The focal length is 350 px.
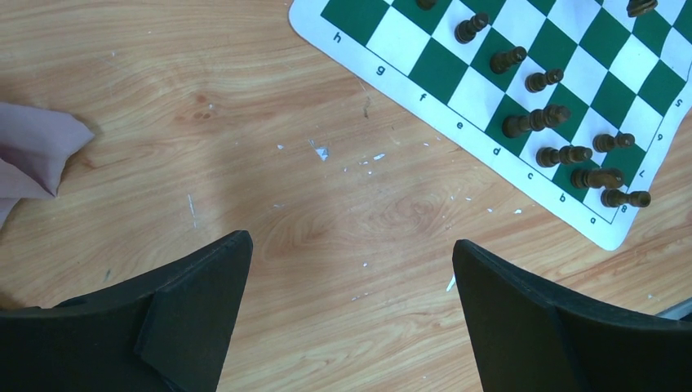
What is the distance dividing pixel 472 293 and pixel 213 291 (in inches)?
3.45

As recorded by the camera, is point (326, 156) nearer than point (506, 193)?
Yes

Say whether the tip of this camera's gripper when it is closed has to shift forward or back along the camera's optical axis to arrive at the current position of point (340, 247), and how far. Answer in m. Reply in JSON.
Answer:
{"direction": "forward", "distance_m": 0.104}

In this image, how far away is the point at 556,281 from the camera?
0.297m

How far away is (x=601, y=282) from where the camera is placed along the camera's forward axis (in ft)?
1.011

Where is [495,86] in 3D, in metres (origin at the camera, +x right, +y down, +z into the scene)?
(0.113, -0.089, 0.275)

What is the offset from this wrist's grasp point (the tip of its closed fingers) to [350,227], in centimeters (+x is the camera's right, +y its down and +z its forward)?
(0.0, 0.2, 10.5)

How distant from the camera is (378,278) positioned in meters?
0.260

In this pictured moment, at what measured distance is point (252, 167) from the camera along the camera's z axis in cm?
23.7

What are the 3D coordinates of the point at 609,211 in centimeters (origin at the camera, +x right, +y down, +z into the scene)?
(22.6, 1.1, 30.6)

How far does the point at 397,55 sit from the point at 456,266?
0.174m

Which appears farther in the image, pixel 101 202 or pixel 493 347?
pixel 101 202

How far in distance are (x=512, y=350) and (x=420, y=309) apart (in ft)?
0.594

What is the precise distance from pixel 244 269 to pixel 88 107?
161 millimetres

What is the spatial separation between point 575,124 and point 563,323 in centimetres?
28.0

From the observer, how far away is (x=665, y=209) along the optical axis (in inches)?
12.67

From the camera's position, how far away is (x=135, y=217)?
0.727 feet

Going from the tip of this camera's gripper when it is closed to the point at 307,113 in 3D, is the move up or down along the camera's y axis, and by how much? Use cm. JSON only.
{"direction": "up", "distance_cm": 7.8}

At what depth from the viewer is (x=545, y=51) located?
0.284 metres

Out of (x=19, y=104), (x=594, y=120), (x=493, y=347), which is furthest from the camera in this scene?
(x=594, y=120)

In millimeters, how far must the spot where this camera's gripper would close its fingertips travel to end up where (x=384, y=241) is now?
115

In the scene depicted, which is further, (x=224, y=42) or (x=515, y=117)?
(x=515, y=117)

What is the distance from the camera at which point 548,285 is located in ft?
0.306

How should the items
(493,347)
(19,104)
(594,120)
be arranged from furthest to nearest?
(594,120), (19,104), (493,347)

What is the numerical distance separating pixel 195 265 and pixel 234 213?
0.450 ft

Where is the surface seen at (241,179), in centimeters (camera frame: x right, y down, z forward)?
(-7.4, -1.3, 23.6)

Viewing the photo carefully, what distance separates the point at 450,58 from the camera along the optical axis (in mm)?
265
